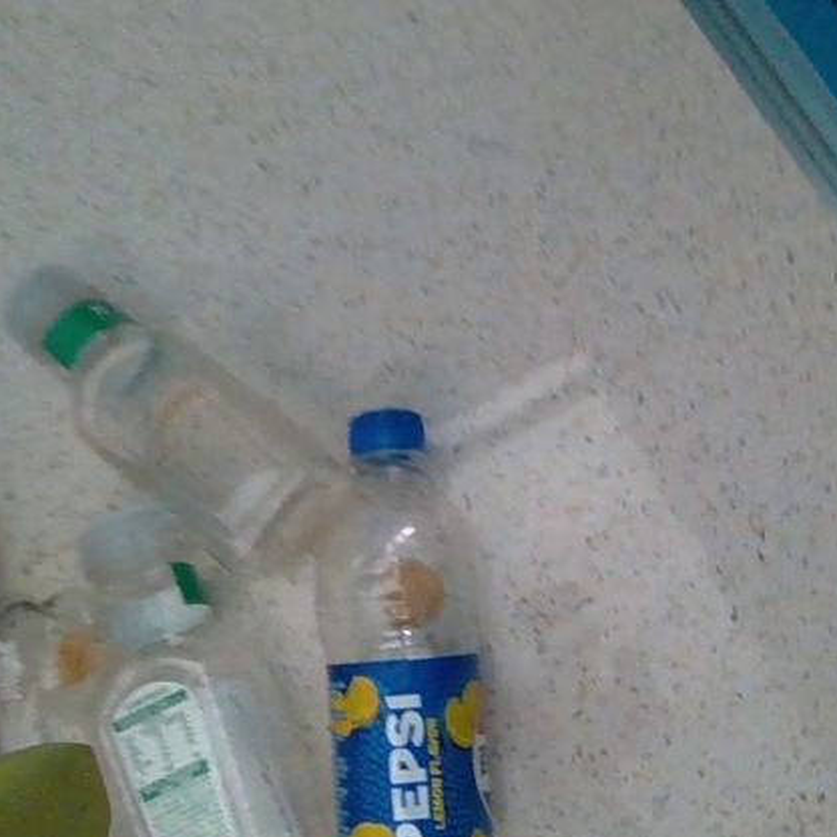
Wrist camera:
In image coordinates where y increases downward, which object has the bigger y value: the white-labelled bottle seen at (187, 432) or the blue-capped Pepsi bottle seen at (398, 571)?
the blue-capped Pepsi bottle

For a person facing the camera, which one is on their right, the white-labelled bottle seen at (187, 432) or the blue-capped Pepsi bottle seen at (398, 571)?
the white-labelled bottle

Of the blue-capped Pepsi bottle seen at (398, 571) or the white-labelled bottle seen at (187, 432), which one would someone be wrong to call the one on the right in this photo?
the white-labelled bottle

